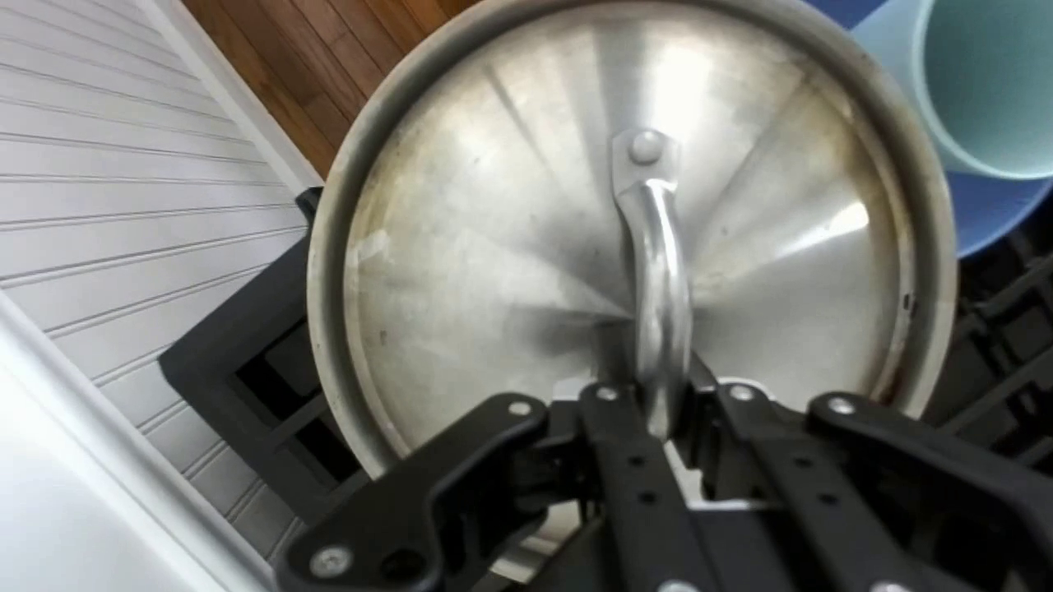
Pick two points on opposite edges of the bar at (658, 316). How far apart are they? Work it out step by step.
True size: about 8.2 cm
Opposite edges: (642, 130), (669, 438)
Size in the image = sqrt((669 - 642)^2 + (438 - 130)^2) = 309 px
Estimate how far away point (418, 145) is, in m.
0.184
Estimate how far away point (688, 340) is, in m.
0.141
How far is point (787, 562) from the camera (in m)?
0.084
